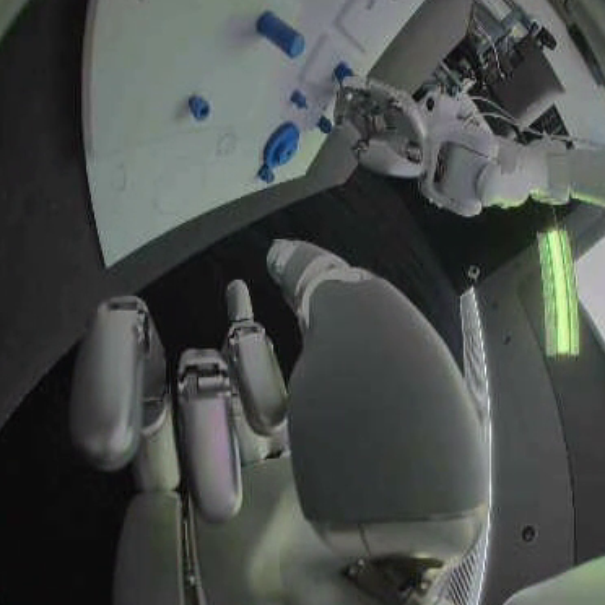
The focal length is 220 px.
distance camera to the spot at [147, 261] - 24 centimetres
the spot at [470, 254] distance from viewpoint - 251 centimetres
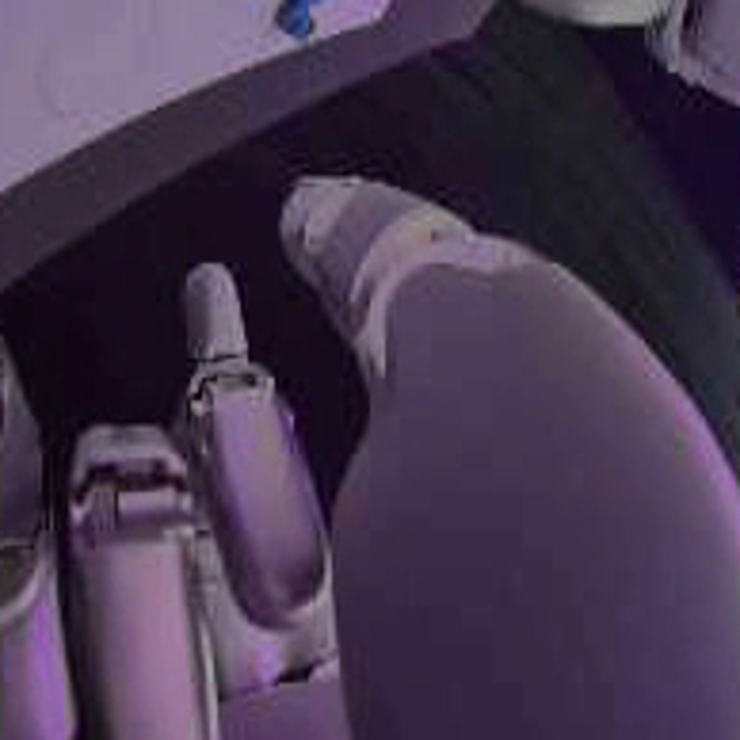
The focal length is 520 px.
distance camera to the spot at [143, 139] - 29 centimetres
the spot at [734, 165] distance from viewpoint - 244 centimetres
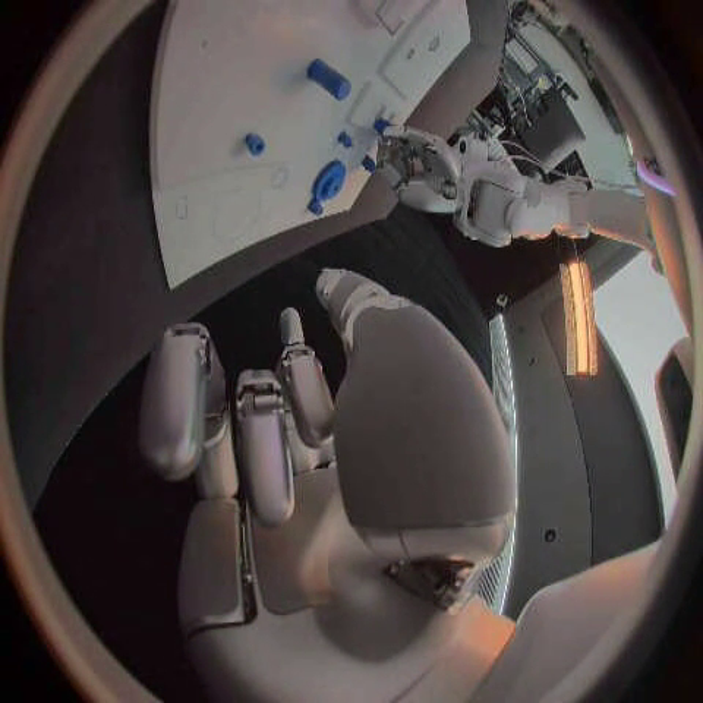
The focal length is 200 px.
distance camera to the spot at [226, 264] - 24 centimetres
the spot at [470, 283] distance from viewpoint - 253 centimetres
